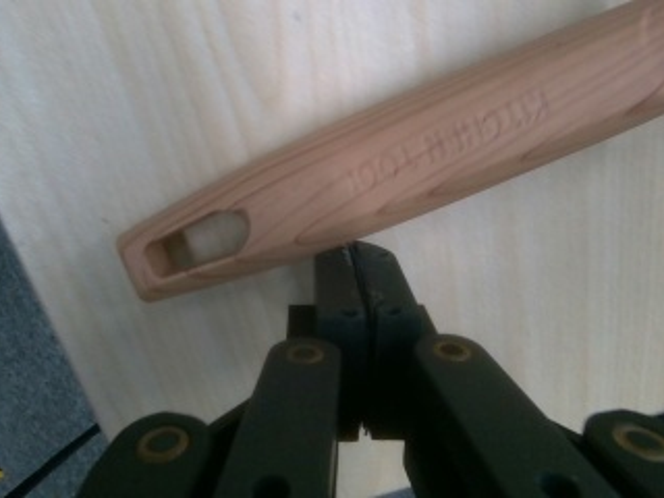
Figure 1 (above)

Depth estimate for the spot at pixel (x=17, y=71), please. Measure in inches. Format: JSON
{"result_in": 3.2}
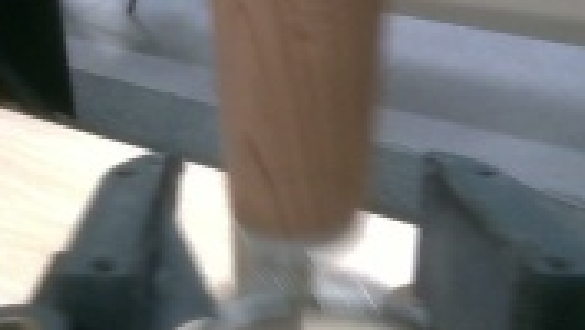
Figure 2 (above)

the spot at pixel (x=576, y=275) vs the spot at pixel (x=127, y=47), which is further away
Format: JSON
{"result": "spot at pixel (x=127, y=47)"}
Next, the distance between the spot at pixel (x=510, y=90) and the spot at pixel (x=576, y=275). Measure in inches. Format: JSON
{"result_in": 98.5}
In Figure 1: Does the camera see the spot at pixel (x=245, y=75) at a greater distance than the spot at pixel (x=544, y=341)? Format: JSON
{"result": false}
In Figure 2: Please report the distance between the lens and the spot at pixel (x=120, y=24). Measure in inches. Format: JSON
{"result_in": 105.6}
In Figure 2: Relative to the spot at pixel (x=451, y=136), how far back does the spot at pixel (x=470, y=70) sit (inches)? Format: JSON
{"result_in": 13.2}
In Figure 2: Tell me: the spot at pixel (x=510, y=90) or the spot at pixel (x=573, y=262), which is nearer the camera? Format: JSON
{"result": "spot at pixel (x=573, y=262)"}
